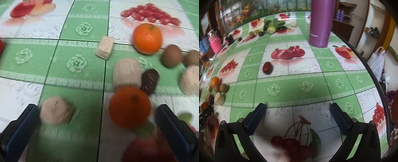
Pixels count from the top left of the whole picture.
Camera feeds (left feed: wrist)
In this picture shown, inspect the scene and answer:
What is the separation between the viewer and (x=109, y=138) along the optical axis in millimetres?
110

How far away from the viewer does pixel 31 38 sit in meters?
0.163

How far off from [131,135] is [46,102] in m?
0.073

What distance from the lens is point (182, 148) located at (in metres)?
0.068

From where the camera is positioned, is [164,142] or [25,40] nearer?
[164,142]

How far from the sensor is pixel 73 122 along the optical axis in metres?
0.116

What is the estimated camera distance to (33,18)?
18.4 centimetres

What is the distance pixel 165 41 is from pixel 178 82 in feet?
0.189

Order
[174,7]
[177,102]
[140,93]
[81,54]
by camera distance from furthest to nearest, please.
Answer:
[174,7] → [81,54] → [177,102] → [140,93]

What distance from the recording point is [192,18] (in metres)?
0.194

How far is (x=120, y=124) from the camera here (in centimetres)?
10.0

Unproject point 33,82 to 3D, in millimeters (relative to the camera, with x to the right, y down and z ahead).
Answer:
(-66, 3, 134)

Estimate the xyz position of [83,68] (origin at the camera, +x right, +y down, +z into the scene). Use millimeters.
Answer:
(-16, -13, 143)

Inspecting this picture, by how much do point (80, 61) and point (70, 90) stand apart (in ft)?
0.109

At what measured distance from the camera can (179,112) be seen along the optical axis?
0.393 feet

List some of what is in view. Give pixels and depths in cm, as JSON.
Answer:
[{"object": "round orange", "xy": [129, 107], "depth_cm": 9.5}, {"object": "desk", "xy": [83, 46], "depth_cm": 15.8}]

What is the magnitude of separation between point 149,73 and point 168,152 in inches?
2.89
